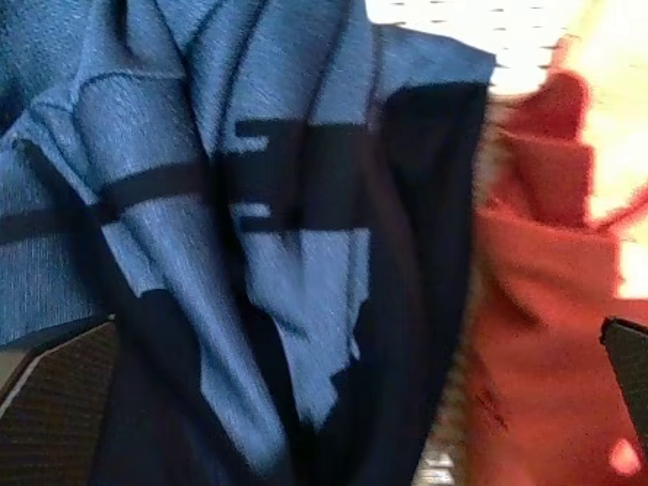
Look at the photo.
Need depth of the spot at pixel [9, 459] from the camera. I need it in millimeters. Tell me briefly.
The spot at pixel [9, 459] lies at roughly 68 millimeters from the camera.
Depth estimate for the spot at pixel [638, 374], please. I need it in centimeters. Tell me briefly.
From the viewpoint of this photo, the spot at pixel [638, 374] is 10 centimeters away.
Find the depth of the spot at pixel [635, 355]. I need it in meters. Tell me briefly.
The spot at pixel [635, 355] has a depth from the camera of 0.10 meters.
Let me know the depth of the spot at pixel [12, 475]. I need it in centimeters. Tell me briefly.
Along the camera's viewing axis, the spot at pixel [12, 475] is 7 centimeters out.
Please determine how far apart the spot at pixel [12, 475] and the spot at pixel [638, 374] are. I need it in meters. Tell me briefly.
Straight-line distance, the spot at pixel [12, 475] to the spot at pixel [638, 374]: 0.10 meters.
